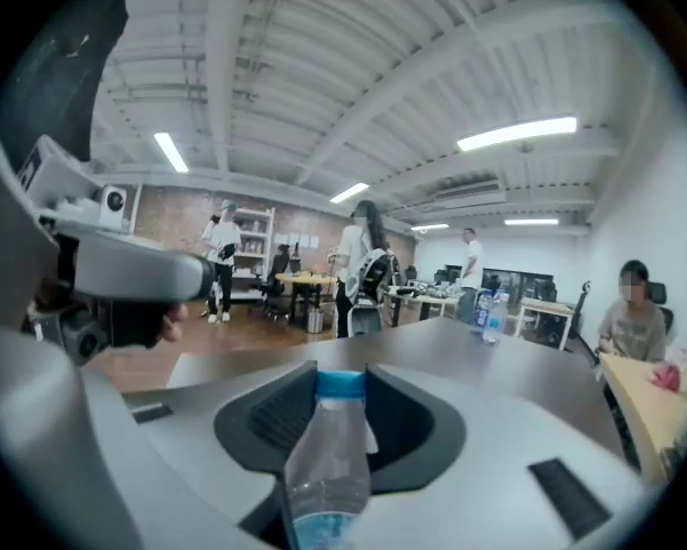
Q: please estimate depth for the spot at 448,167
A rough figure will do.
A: 2.4 metres
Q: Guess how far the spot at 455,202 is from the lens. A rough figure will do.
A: 3.4 metres
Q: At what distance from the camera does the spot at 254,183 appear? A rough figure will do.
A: 3.5 metres
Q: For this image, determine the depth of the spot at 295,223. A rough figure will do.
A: 4.3 metres
